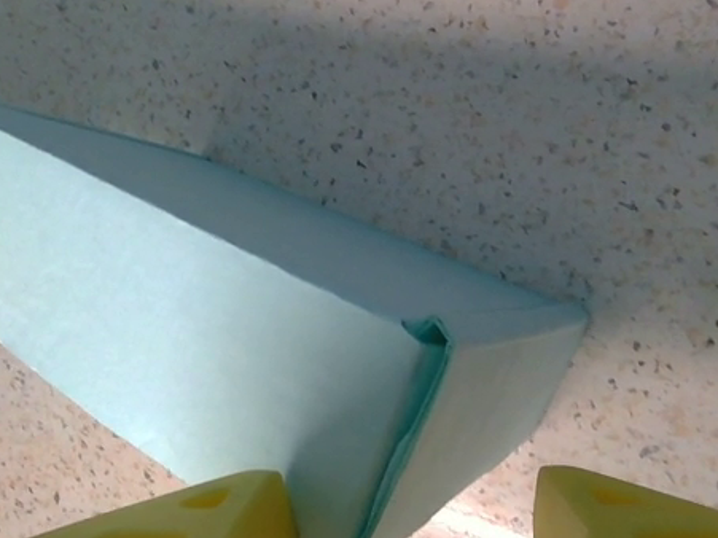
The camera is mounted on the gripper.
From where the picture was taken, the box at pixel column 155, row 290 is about 0.110m away.
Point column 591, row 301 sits 0.169m from the camera.
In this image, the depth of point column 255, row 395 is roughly 0.098m.
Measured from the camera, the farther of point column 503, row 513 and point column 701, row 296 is point column 503, row 513.
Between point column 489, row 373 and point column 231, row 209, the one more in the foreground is point column 489, row 373.
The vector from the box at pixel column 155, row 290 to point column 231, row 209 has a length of 0.032m.
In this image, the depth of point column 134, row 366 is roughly 0.112m.
